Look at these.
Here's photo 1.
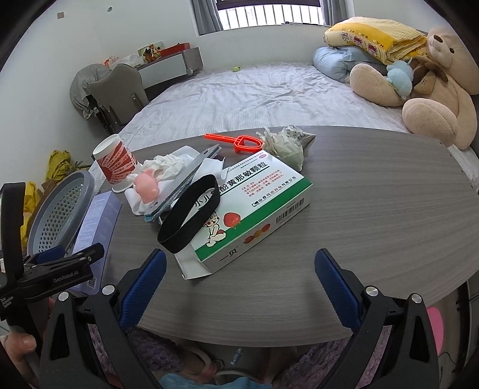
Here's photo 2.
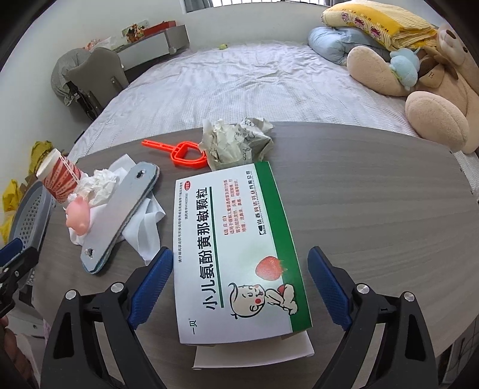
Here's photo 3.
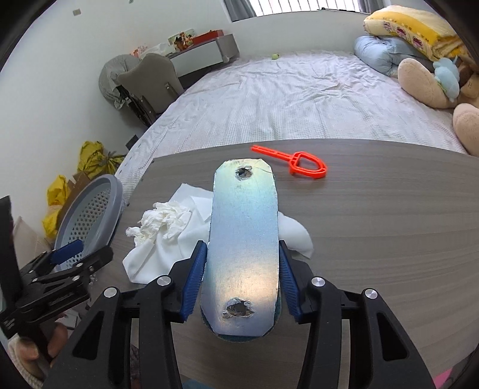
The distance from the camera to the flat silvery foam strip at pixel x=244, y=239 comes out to 0.119 m.
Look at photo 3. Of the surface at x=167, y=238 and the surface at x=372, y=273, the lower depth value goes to the surface at x=372, y=273.
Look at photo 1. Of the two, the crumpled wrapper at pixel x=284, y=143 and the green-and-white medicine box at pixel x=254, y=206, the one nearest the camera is the green-and-white medicine box.
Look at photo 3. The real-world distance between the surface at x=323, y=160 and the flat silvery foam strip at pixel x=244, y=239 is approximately 0.161 m.
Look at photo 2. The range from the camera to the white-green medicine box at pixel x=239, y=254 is 0.103 m.
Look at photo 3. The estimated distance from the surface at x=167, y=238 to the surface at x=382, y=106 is 0.676 m.
